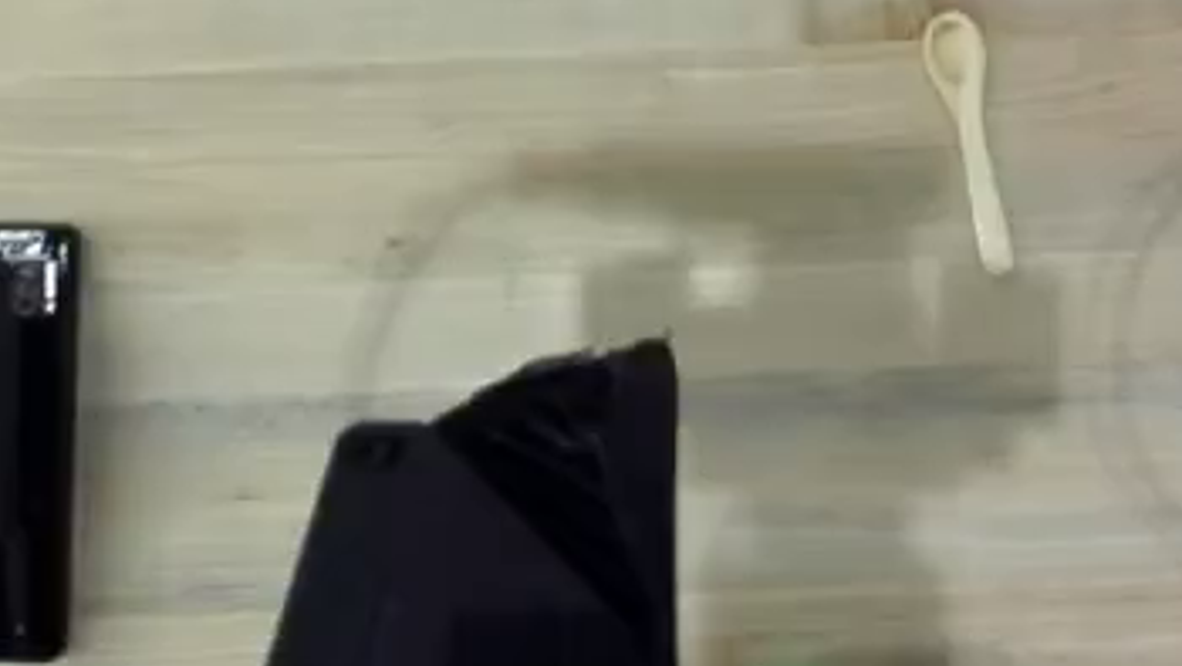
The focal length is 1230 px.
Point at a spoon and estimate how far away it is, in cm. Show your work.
Location: (954, 49)
Endpoints: (946, 12), (998, 273)
Apparent size = √((998 − 946)² + (273 − 12)²) = 266 px
Actual size ≈ 11.1 cm
Distance from the camera = focal length × actual size / apparent size = 1230 × 11.1 / 266 = 51.3 cm
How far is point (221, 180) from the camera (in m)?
0.519
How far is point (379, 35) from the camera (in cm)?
51.6
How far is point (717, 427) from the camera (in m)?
0.521
